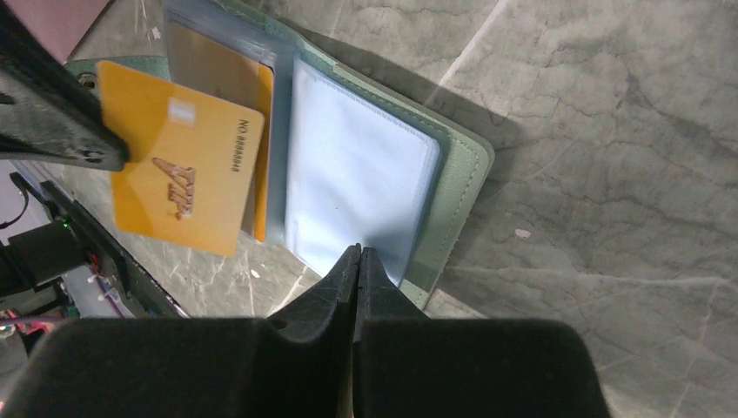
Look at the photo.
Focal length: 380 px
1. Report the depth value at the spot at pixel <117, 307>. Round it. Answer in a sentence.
The z-distance from the camera to the spot at pixel <117, 307> is 53 cm.
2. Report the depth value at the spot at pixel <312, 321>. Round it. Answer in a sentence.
The z-distance from the camera to the spot at pixel <312, 321> is 8 cm.
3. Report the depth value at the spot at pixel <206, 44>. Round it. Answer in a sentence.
The z-distance from the camera to the spot at pixel <206, 44> is 14 cm.
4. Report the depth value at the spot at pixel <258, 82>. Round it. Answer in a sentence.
The z-distance from the camera to the spot at pixel <258, 82> is 14 cm.
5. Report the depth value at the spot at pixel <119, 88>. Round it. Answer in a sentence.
The z-distance from the camera to the spot at pixel <119, 88> is 13 cm.
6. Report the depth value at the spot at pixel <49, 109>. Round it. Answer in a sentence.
The z-distance from the camera to the spot at pixel <49, 109> is 13 cm.
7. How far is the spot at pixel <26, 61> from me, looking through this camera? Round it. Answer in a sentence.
The spot at pixel <26, 61> is at a depth of 12 cm.
